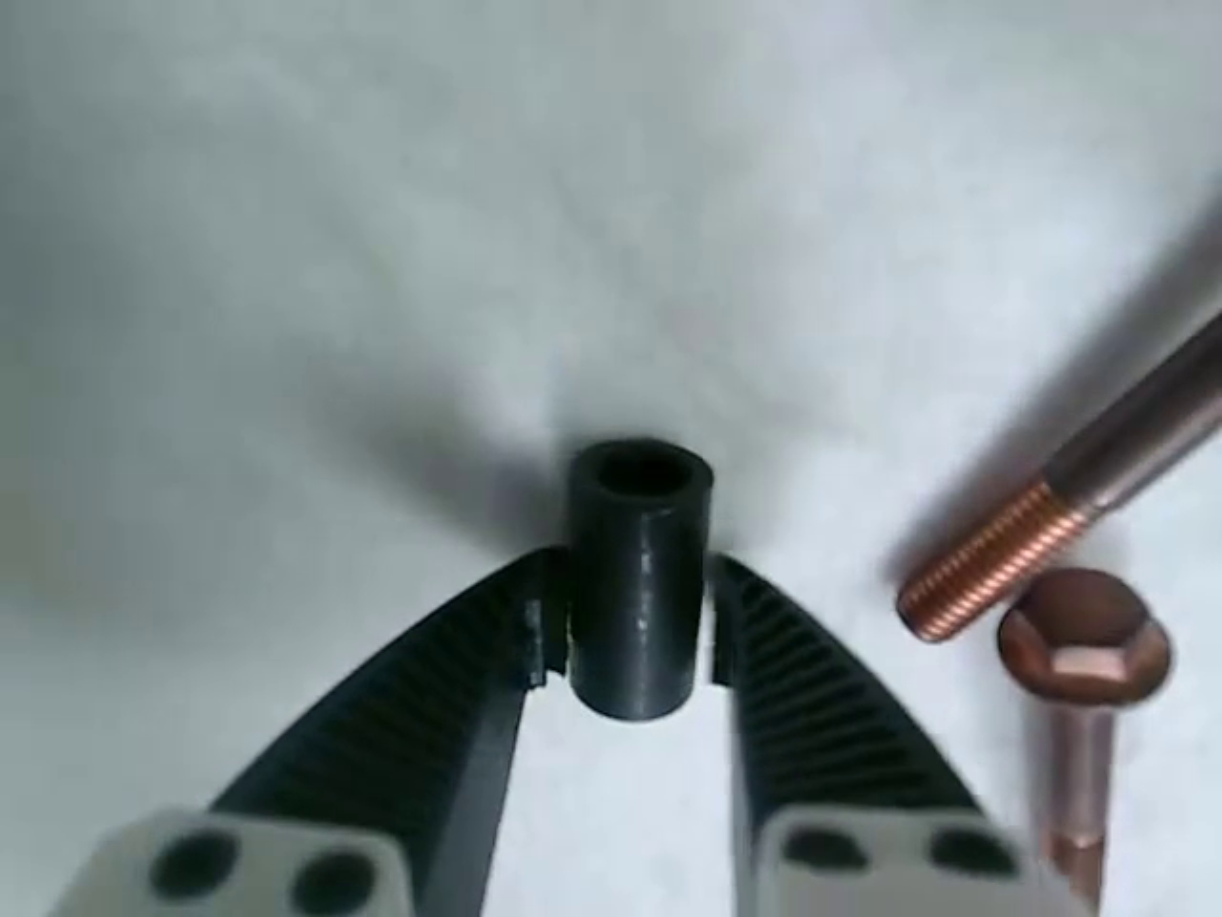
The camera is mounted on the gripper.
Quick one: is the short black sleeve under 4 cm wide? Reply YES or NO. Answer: YES
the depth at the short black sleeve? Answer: 11.1 cm
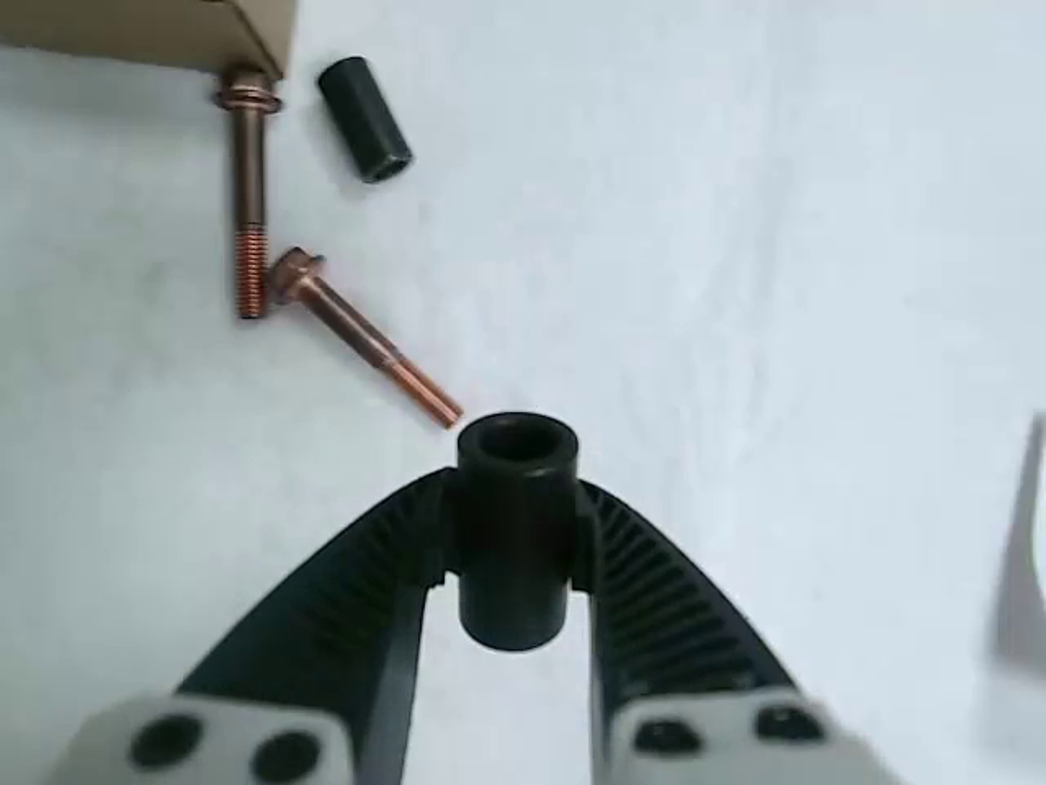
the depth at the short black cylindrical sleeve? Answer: 22.3 cm
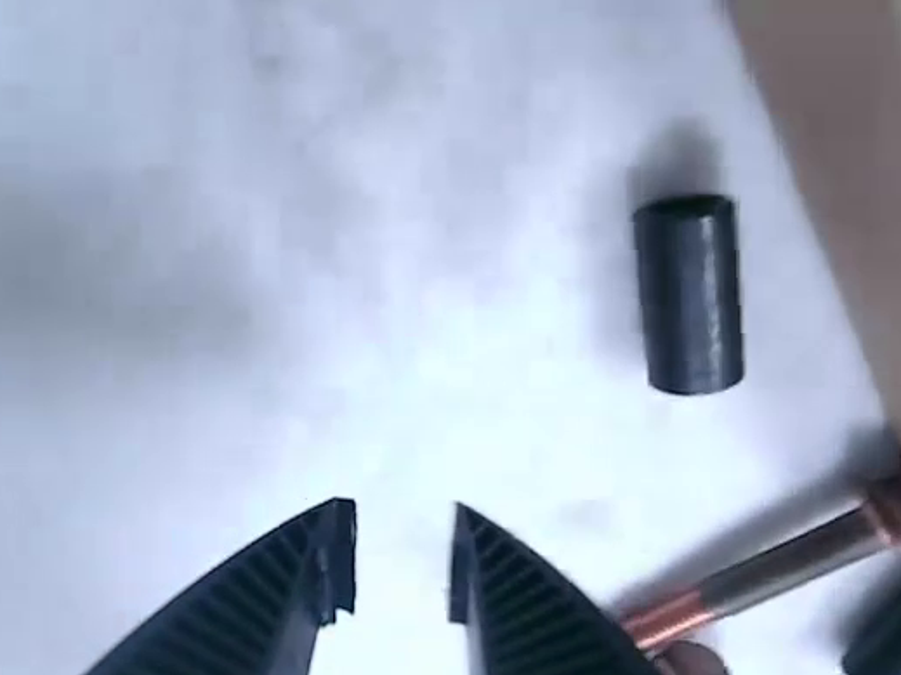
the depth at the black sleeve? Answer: 14.2 cm
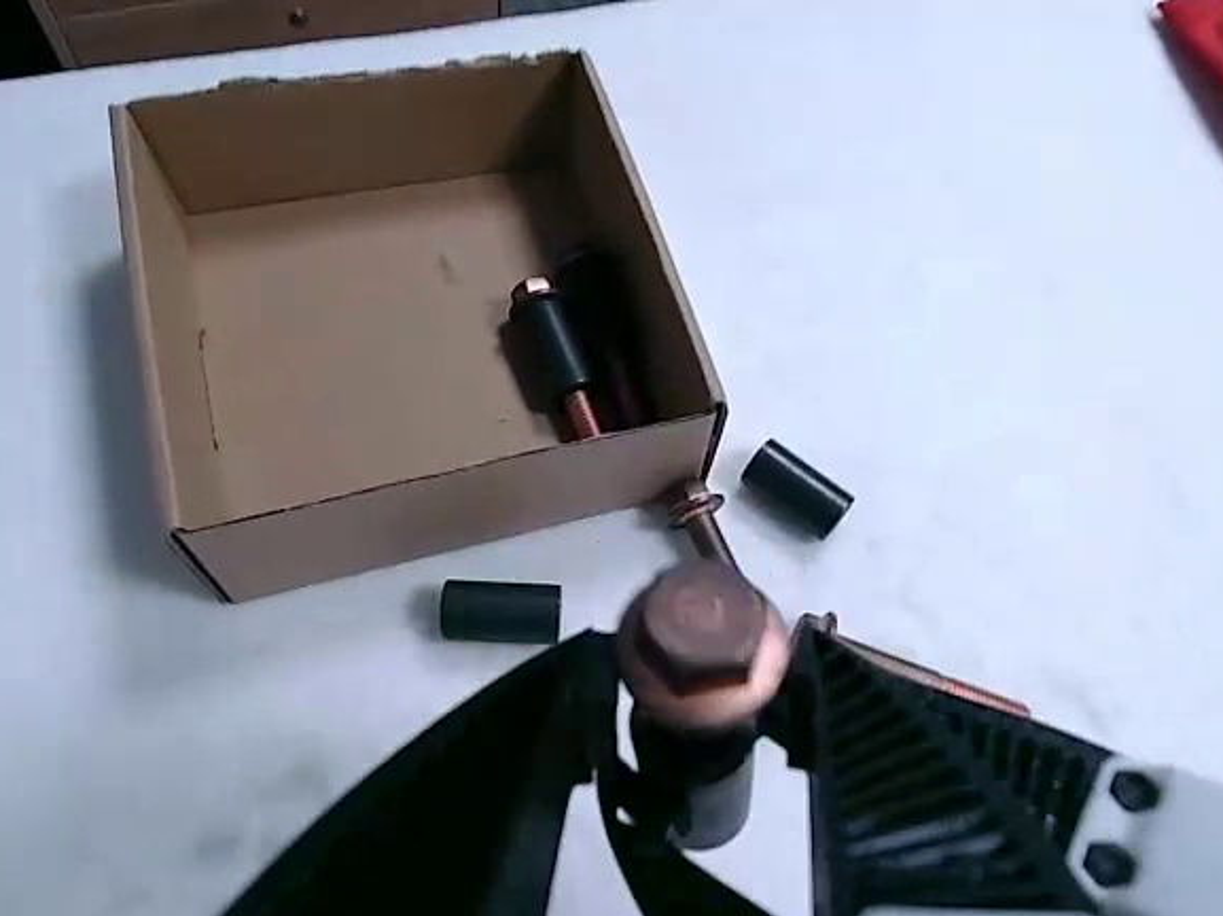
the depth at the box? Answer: 28.1 cm
